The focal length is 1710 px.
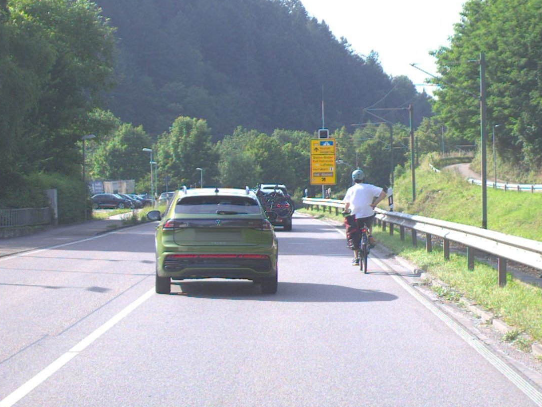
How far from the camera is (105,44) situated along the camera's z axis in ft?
238

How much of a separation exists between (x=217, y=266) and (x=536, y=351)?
7684 mm

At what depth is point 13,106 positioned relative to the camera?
166 ft

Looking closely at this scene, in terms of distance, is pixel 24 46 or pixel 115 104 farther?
pixel 115 104

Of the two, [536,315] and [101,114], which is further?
[101,114]

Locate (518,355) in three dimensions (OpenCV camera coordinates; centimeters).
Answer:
(223, 136, 1531)

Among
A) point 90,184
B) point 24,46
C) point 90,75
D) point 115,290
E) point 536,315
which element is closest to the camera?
point 536,315

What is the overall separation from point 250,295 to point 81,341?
7.17 meters

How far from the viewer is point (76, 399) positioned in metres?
12.1

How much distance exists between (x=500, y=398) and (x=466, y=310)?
8.68 meters

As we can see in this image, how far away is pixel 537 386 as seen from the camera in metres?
13.0

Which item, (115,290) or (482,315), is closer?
(482,315)

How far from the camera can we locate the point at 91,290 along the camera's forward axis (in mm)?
24470

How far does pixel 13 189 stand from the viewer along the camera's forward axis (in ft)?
184

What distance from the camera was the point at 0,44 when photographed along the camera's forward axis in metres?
51.5

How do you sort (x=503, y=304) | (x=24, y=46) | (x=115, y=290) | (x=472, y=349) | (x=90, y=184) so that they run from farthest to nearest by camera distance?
1. (x=90, y=184)
2. (x=24, y=46)
3. (x=115, y=290)
4. (x=503, y=304)
5. (x=472, y=349)

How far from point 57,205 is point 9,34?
6.57 meters

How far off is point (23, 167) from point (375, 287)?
33.6 metres

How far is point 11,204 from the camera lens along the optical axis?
52567mm

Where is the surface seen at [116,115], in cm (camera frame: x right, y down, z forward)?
(-650, -369, 7237)

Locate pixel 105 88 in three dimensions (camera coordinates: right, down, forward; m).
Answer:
(-6.99, -4.85, 72.49)

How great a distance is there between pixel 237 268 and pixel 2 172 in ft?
111

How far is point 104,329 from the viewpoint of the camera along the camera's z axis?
1799cm
